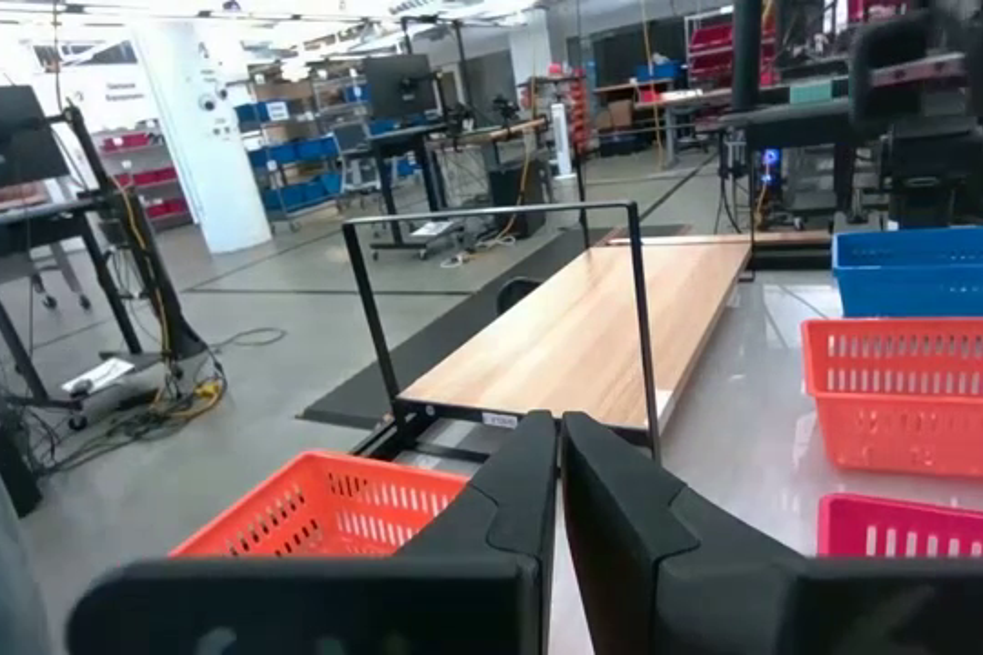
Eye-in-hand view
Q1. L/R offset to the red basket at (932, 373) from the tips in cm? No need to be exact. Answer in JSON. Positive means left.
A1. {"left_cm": -30}

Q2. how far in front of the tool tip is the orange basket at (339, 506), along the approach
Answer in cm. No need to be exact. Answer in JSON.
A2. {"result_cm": 21}

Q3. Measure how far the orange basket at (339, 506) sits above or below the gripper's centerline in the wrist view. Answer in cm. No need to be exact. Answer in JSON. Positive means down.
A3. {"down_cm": 17}

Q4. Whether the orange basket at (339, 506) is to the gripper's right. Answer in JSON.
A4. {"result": false}

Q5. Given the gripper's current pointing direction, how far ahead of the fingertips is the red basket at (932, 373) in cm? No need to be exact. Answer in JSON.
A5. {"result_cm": 29}

